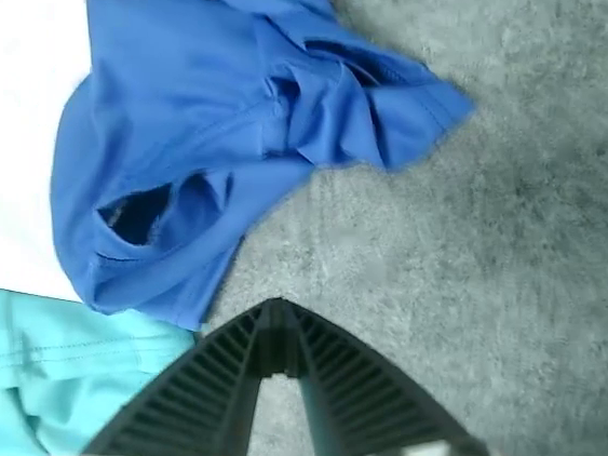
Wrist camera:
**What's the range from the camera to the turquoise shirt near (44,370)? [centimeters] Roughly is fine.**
Around 26 cm

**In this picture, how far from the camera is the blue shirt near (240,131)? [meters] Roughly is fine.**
Around 0.24 m

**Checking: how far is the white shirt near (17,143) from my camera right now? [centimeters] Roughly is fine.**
Around 26 cm

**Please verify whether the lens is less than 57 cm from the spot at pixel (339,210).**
Yes

